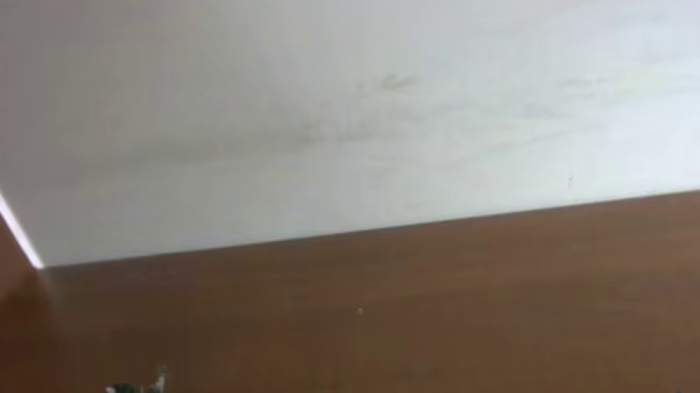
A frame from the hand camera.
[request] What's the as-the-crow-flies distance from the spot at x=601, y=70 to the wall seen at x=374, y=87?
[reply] ~0.243 m
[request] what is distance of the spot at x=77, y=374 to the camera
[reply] Estimated at 0.520 m.
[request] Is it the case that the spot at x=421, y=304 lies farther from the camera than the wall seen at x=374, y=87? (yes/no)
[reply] No
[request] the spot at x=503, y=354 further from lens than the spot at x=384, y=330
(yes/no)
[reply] No
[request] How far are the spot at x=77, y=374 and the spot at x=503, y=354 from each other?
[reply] About 0.398 m, straight-line.
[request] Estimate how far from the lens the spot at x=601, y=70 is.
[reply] Looks like 0.546 m.
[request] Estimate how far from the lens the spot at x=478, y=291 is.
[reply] The depth is 0.500 m.
